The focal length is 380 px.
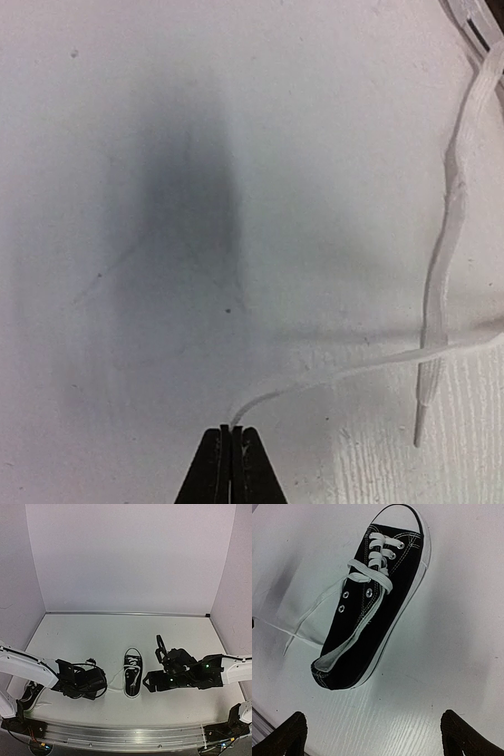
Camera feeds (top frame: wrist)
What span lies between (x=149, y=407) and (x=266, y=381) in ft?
0.153

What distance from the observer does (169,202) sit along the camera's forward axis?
5.81 inches

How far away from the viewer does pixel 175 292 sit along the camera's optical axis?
0.142 metres

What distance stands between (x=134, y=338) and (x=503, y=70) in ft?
0.662

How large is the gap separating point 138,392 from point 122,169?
91mm

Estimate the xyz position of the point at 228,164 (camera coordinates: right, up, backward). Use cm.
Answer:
(-0.9, 3.5, -14.8)

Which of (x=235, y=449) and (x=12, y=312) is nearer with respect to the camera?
(x=235, y=449)

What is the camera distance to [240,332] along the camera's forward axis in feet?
0.453

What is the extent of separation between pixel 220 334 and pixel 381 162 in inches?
3.63

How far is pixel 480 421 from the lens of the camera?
0.413 ft

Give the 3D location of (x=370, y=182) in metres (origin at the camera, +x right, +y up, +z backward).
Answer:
(0.047, 0.027, -0.144)

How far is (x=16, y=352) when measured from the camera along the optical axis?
0.466ft

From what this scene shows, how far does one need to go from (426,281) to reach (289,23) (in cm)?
13.2

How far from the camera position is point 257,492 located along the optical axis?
0.206 feet

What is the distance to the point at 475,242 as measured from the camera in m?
0.137

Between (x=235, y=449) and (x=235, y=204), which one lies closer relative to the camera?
(x=235, y=449)

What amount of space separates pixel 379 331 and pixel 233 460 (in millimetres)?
80

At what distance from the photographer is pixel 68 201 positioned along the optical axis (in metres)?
0.151

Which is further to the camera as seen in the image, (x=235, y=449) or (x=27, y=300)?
(x=27, y=300)

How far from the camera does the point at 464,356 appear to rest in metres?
0.131

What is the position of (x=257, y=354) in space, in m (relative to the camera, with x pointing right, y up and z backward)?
(0.002, -0.038, -0.137)
